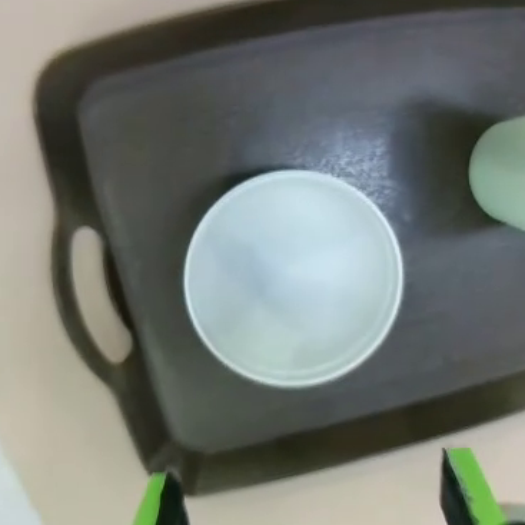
- I'm wondering whether the white bowl at pixel (292, 278) is less wide than 3 inches. True or false?
- false
